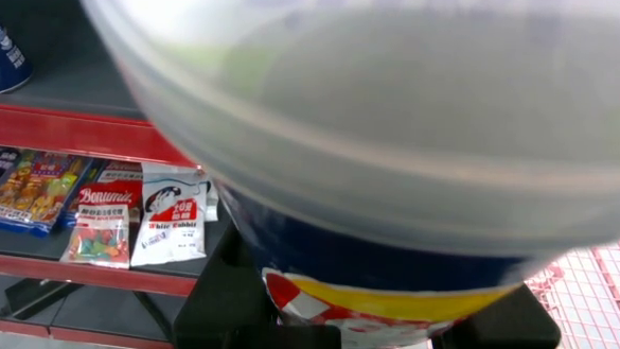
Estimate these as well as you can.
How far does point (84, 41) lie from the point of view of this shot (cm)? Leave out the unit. 37.2
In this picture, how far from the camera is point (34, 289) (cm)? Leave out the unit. 96.2
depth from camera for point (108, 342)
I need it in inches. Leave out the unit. 37.7
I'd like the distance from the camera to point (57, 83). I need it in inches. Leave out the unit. 12.8
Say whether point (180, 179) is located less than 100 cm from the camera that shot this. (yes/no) yes
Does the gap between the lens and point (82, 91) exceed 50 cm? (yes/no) no
